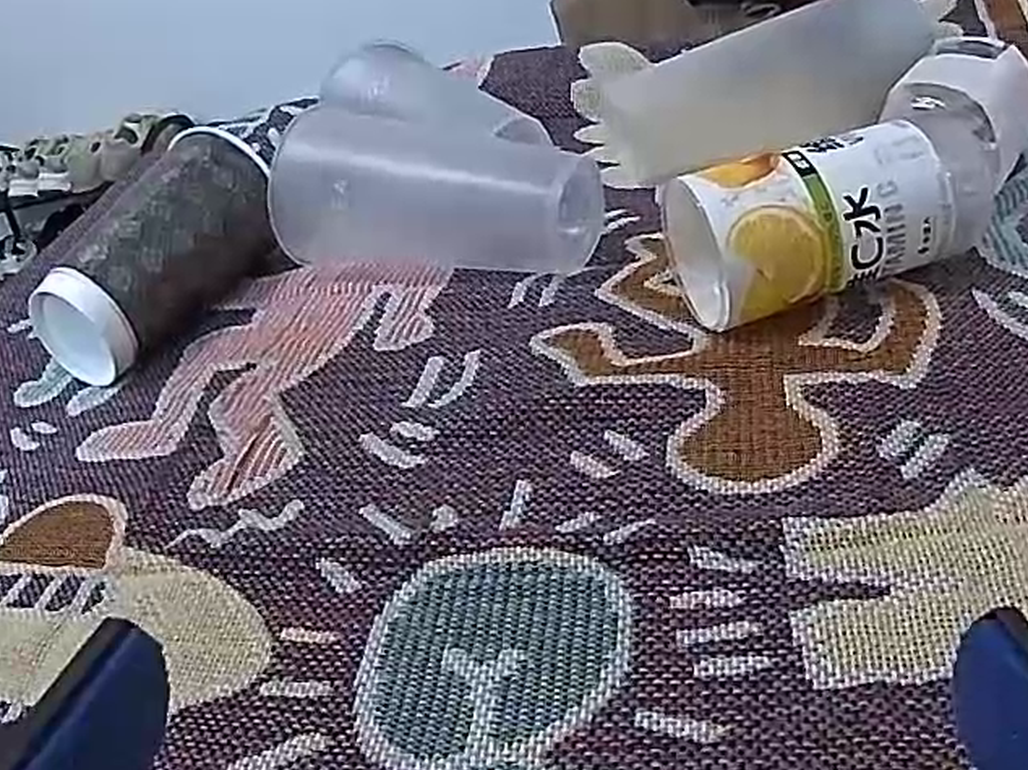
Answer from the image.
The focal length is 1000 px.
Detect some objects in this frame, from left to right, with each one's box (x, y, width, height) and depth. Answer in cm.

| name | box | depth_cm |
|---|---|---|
| clear plastic cup | [269, 104, 334, 168] | 49.2 |
| clear plastic cup | [319, 41, 232, 105] | 59.3 |

